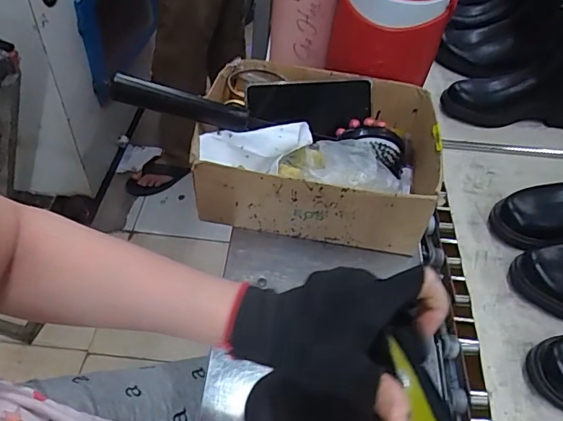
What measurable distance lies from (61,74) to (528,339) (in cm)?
132.1

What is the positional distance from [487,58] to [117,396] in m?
0.814

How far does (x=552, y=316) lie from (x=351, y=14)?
17.05 inches

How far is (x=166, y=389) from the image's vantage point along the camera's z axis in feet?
1.558

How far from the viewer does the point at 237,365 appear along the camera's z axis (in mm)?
458

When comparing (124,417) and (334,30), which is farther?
(334,30)

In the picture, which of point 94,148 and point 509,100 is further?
point 94,148

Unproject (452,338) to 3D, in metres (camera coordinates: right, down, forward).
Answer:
(0.190, 0.142, 0.522)

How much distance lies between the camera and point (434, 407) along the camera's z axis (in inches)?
11.26

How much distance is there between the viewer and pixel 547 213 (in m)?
0.598

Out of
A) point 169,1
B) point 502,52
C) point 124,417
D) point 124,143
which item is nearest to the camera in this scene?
point 124,417

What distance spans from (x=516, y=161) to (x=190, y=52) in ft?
2.952

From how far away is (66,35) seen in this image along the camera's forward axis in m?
1.249

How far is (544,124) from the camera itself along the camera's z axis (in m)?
0.777

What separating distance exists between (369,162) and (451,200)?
226mm

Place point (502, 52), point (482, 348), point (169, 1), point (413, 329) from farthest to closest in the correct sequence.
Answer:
point (169, 1) > point (502, 52) > point (482, 348) > point (413, 329)

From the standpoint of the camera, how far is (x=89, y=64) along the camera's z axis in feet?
4.198

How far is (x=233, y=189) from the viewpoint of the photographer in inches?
20.09

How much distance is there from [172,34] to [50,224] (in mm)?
1039

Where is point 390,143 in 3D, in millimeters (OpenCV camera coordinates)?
(130, -80, 565)

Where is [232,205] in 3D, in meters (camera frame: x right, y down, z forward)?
(-0.056, -0.006, 0.532)

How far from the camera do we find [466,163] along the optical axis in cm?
70.5

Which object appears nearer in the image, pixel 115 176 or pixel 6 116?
pixel 6 116
